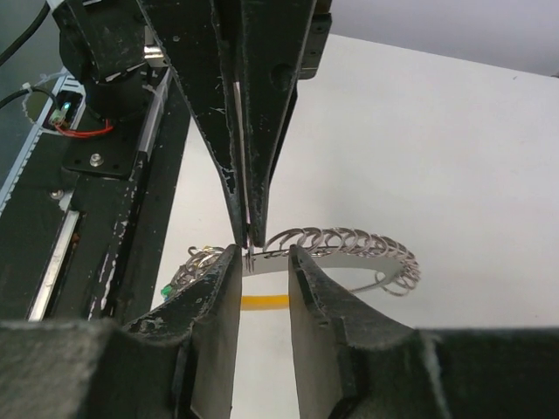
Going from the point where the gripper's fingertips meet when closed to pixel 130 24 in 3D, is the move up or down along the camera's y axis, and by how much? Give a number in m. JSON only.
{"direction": "up", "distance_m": 0.187}

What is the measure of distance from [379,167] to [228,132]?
38.5cm

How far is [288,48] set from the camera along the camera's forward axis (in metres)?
0.11

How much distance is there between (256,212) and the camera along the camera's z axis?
0.16 meters

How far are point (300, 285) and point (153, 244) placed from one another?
12.02 inches

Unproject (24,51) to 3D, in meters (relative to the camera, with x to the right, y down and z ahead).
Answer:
(-0.326, -0.202, 0.466)

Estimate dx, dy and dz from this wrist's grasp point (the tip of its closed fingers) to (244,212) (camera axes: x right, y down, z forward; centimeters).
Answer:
(-0.9, -1.6, 0.7)

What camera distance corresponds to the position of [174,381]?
0.166ft

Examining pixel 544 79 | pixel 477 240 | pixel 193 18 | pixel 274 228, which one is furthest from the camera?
pixel 544 79

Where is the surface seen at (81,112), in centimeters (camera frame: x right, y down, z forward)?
(-23.5, -11.6, 43.7)

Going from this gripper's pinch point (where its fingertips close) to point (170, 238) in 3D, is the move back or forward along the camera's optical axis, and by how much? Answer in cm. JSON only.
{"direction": "forward", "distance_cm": 23.2}

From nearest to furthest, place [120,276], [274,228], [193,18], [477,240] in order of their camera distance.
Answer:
[193,18] < [120,276] < [274,228] < [477,240]

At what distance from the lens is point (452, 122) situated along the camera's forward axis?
562 mm

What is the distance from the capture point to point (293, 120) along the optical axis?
19.66 inches

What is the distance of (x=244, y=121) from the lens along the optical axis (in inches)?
5.22

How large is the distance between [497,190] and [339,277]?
0.27 metres

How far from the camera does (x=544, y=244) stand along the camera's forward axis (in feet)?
1.55

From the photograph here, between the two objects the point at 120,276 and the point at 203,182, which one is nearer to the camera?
the point at 120,276

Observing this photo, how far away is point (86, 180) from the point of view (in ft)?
1.29

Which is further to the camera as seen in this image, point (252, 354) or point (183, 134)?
point (183, 134)

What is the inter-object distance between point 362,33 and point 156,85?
415 millimetres

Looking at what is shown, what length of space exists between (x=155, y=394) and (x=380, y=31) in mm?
760

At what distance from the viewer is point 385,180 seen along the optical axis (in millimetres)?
478

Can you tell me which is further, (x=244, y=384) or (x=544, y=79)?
(x=544, y=79)

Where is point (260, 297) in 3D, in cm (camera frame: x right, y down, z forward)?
(-1.9, 8.6, 36.7)

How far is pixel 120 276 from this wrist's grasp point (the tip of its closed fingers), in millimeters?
257

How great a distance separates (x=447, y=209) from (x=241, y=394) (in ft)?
1.07
